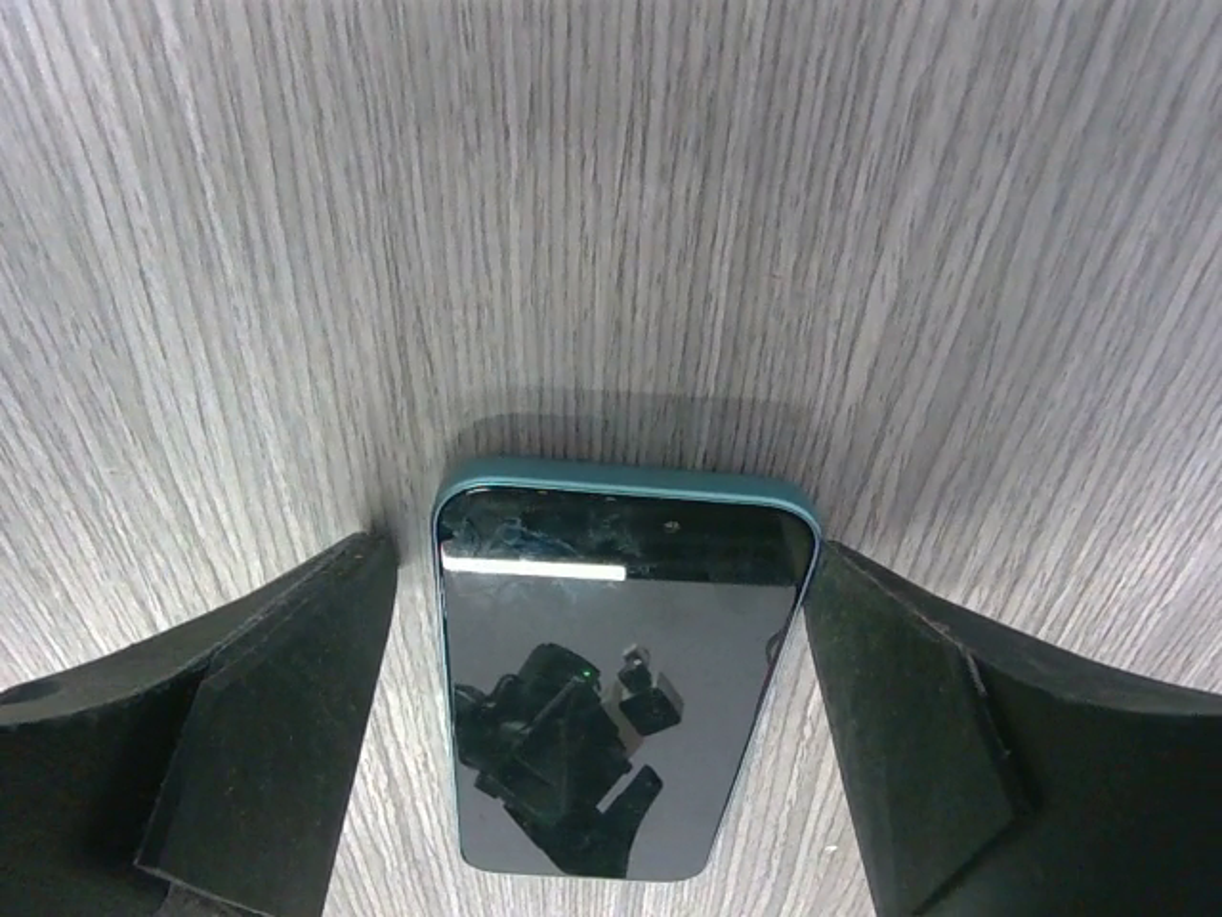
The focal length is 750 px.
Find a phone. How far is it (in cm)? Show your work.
Location: (621, 600)
Opposite edges: (445, 661), (768, 683)
Size in pixels = sqrt((768 - 445)^2 + (683 - 661)^2) = 324 px
Real size: about 6.7 cm
Depth = focal length * real size / size in pixels = 750 * 6.7 / 324 = 15.5 cm
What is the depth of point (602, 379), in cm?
12.9
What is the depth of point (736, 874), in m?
0.228
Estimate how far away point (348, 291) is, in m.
0.120
